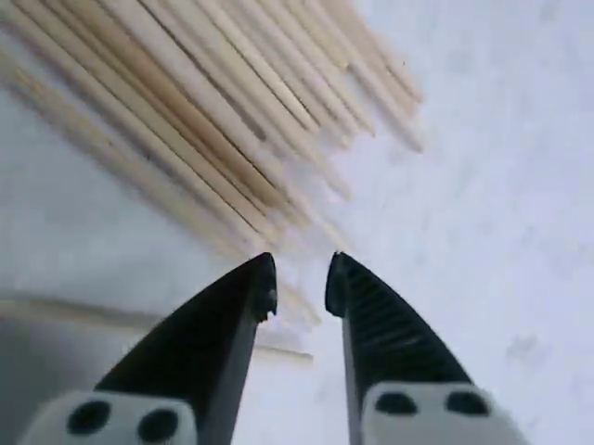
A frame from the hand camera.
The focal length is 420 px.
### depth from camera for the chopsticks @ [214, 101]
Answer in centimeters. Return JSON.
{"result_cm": 14.9}

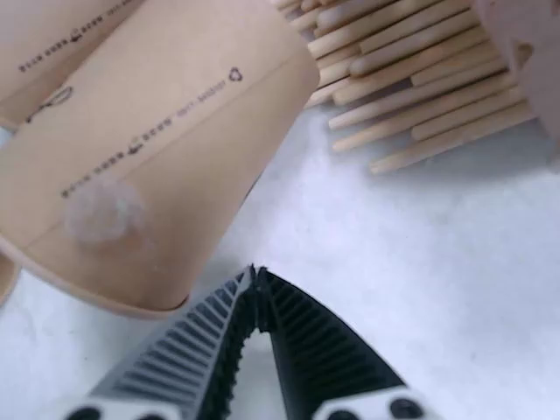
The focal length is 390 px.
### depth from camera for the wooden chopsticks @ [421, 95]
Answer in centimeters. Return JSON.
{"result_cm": 13.2}

